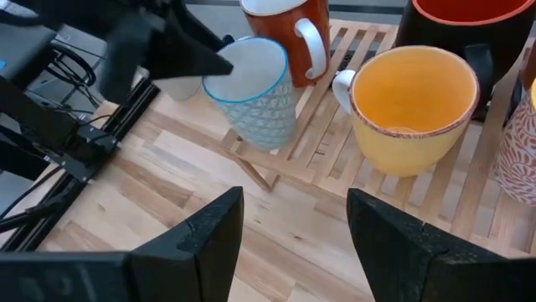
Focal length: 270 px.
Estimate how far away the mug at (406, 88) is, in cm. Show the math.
True size ≈ 9.5 cm
Edge pixels: (388, 50), (440, 158)
Size in the image = √((440 − 388)² + (158 − 50)²) = 120 px
Depth = focal length × true size ÷ size in the image = 270 × 9.5 ÷ 120 = 21.4 cm
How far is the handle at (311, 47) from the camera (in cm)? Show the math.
True size ≈ 6.0 cm
Edge pixels: (305, 18), (318, 75)
Size in the image = √((318 − 305)² + (75 − 18)²) = 58 px
Depth = focal length × true size ÷ size in the image = 270 × 6.0 ÷ 58 = 27.9 cm
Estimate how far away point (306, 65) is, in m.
0.326
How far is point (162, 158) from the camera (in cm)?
62.5
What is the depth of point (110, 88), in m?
0.183
